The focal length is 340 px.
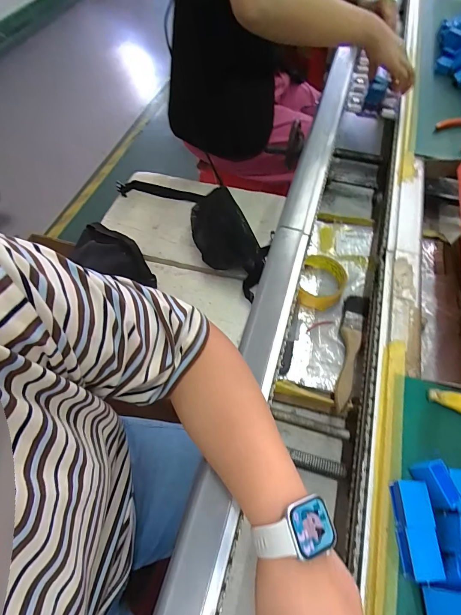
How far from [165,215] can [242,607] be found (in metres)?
0.741

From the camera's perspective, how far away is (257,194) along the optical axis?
0.893m

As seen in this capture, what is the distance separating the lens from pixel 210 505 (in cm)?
31.9

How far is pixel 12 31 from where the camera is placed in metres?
1.854

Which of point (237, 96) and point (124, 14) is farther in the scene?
point (124, 14)

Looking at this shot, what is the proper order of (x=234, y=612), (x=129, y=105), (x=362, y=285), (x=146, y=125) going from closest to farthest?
1. (x=234, y=612)
2. (x=362, y=285)
3. (x=146, y=125)
4. (x=129, y=105)

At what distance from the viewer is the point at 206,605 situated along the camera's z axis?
279mm

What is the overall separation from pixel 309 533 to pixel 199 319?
20.2 centimetres

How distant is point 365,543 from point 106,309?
307 mm

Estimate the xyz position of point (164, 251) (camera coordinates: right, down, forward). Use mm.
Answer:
(-152, -130, 785)

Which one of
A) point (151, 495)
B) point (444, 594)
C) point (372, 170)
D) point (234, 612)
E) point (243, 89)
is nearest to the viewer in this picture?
point (444, 594)

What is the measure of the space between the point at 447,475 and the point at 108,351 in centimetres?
31.6

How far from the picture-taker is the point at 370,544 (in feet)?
1.004

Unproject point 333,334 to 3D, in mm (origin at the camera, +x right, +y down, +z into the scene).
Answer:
(155, 41, 513)

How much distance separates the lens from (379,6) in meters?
0.824

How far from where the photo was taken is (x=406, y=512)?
0.299m

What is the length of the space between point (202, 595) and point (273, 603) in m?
0.073

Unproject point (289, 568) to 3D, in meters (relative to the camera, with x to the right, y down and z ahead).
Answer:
(0.043, 0.189, 0.247)

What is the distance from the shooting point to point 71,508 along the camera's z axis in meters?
0.241

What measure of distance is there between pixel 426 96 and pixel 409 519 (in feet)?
2.783

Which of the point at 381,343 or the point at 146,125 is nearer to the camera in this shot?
the point at 381,343

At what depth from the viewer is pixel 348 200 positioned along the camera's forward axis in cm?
70.2

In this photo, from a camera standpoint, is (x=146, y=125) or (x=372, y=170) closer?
(x=372, y=170)
